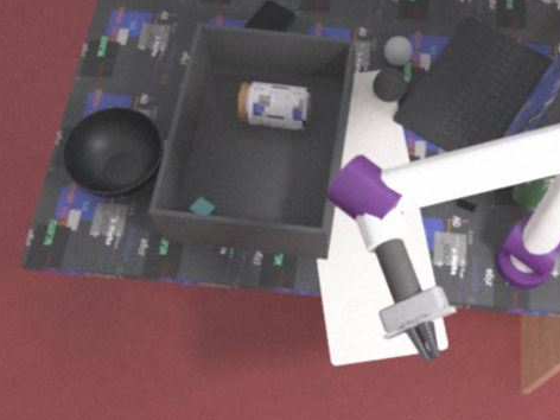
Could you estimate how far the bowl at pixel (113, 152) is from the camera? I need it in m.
1.39 meters
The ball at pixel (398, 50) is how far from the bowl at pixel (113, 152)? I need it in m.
0.59 meters
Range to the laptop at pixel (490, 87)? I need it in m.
1.38 meters
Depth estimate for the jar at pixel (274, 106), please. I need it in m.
1.32 meters
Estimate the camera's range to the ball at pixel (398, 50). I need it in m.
1.39 meters
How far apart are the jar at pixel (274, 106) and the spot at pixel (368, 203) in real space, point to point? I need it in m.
0.49 meters
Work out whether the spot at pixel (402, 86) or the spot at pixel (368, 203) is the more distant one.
the spot at pixel (402, 86)
